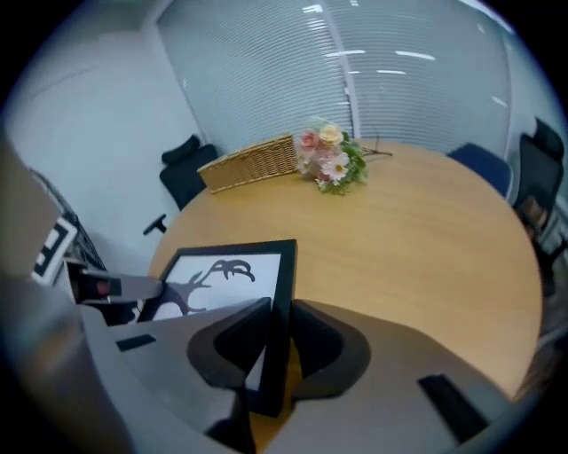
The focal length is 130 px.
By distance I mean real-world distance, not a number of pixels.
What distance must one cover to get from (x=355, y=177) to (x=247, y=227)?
217mm

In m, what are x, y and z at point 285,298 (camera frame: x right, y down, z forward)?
(0.001, 0.059, 0.110)

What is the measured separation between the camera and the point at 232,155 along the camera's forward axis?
0.320 metres

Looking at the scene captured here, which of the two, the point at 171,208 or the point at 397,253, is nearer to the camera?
the point at 397,253

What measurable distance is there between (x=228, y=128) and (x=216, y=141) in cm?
16.6

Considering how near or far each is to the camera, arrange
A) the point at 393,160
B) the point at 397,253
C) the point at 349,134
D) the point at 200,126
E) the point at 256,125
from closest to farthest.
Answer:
the point at 397,253
the point at 393,160
the point at 349,134
the point at 256,125
the point at 200,126

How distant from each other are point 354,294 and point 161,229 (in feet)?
3.196

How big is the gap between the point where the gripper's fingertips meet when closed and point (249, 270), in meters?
0.039

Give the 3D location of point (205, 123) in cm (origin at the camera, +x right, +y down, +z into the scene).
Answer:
(-60.0, -81.8, 77.2)

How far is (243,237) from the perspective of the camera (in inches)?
7.65

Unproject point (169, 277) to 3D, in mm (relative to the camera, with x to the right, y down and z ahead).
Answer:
(-153, 63, 142)

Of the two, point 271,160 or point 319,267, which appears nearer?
point 319,267

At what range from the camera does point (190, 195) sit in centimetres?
89.1

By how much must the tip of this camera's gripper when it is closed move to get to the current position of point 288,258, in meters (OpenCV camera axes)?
(0.011, -0.026, 0.025)

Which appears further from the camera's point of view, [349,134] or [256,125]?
[256,125]

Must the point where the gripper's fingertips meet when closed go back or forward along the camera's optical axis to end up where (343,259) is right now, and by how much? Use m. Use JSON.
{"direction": "forward", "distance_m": 0.021}

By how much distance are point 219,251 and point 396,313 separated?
0.606 feet

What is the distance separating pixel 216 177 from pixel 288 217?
305mm

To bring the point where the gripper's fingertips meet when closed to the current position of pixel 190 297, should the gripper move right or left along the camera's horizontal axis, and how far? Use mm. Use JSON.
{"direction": "left", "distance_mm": 98}

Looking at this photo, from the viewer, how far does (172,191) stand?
844 millimetres

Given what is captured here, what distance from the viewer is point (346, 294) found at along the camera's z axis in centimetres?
10.2

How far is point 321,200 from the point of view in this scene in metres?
0.213

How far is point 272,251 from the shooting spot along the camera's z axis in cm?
13.8

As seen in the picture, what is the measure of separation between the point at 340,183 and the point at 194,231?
0.295 m

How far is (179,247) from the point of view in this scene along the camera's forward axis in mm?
222

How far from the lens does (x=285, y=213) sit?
8.39 inches

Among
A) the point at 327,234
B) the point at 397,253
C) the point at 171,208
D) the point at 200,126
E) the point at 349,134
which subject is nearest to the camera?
the point at 397,253
